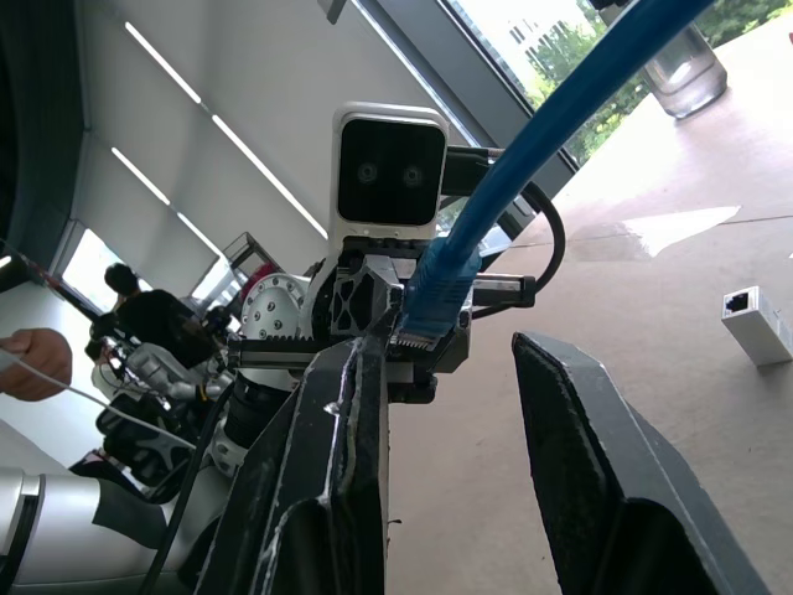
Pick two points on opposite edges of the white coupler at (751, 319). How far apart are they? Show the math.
Physical size ~ 4.0 cm
Opposite edges: (732, 293), (783, 363)
Size in the image = sqrt((783 - 732)**2 + (363 - 293)**2) = 87 px
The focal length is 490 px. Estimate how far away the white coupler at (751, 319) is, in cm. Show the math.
Depth = focal length * physical size / size in the image = 490 * 4.0 / 87 = 22.5 cm
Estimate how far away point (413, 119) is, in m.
0.18
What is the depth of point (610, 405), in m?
0.07
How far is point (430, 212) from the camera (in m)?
0.20
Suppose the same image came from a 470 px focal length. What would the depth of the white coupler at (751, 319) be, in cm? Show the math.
Depth = focal length * physical size / size in the image = 470 * 4.0 / 87 = 21.6 cm
